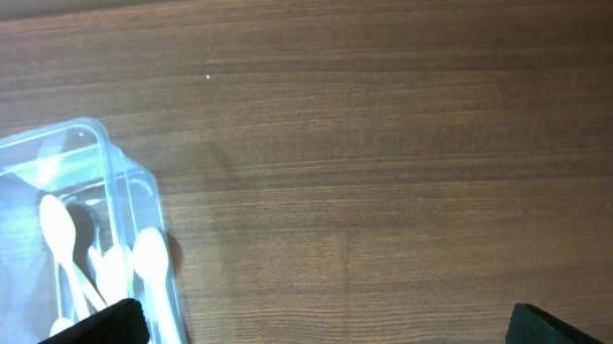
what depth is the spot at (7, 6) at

17.8 inches

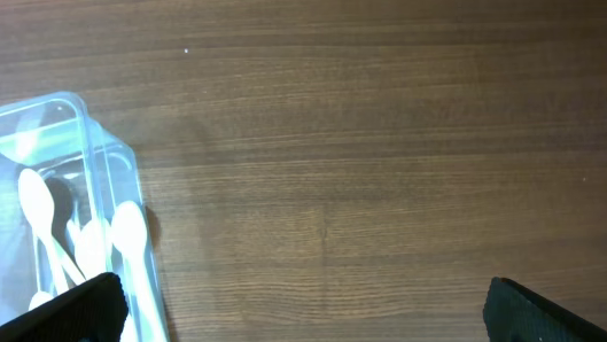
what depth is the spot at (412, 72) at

14.9 inches

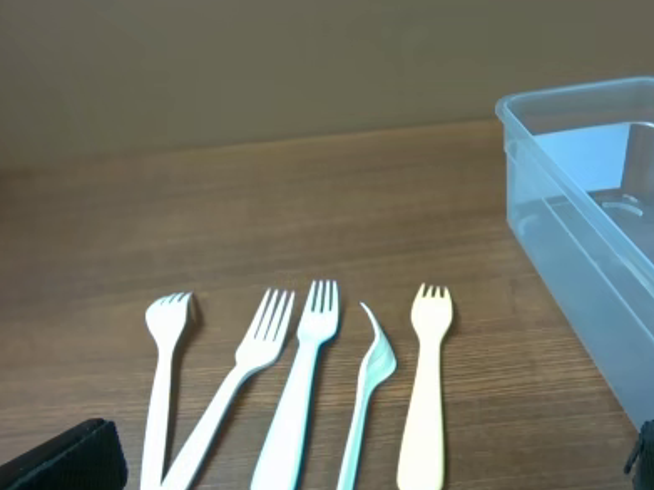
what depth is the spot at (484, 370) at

12.1 inches

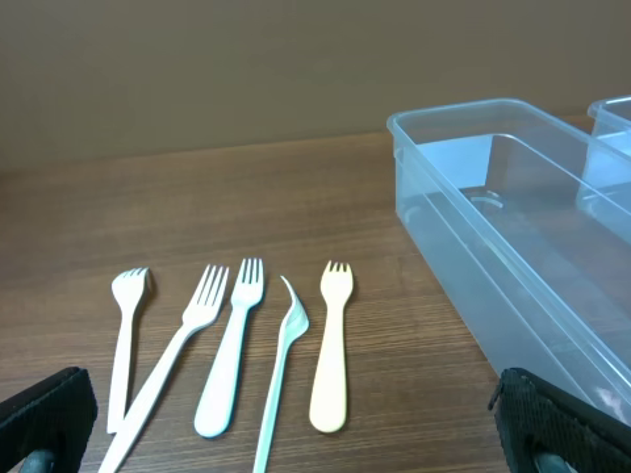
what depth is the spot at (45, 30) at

19.8 inches

